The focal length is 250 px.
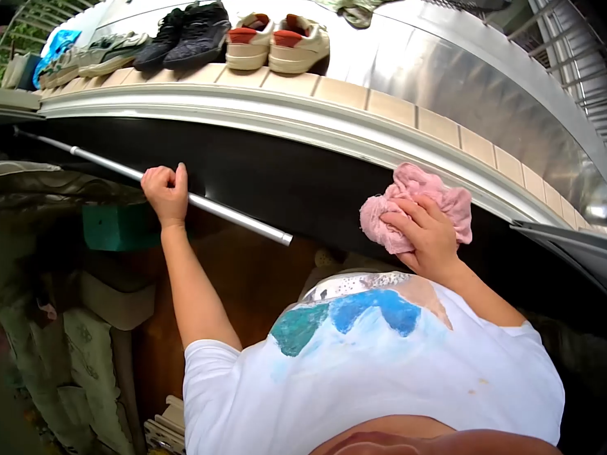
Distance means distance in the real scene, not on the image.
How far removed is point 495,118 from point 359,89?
49.44 inches

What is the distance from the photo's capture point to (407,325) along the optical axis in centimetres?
23.0

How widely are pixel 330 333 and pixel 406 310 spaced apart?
0.288ft

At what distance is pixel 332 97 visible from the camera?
0.44 metres

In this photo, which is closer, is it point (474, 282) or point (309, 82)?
point (474, 282)

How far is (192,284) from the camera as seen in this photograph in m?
0.35

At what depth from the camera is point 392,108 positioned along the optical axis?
437mm

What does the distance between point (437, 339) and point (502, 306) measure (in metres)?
0.22

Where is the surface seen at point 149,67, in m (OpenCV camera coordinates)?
(-0.391, -0.437, 0.475)

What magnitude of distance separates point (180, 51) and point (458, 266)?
681mm

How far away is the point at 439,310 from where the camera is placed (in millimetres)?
243

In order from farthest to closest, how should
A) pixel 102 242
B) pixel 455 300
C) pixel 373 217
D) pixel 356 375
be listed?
pixel 102 242 > pixel 373 217 > pixel 455 300 > pixel 356 375

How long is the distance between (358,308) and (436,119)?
42.9cm

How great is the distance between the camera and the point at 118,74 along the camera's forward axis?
47.7 centimetres

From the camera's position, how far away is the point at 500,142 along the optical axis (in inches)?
48.10

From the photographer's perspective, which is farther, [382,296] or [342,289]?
[342,289]

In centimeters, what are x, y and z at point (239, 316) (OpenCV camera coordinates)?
(-35.2, 49.3, 130.6)

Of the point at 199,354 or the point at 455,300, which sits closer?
the point at 455,300

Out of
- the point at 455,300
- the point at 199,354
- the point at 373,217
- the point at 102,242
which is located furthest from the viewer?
the point at 102,242

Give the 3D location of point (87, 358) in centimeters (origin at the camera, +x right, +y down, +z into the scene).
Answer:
(-153.0, 93.8, 111.3)

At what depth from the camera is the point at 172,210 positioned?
1.204 ft

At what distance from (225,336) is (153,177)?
0.958ft

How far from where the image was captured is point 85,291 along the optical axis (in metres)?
1.05
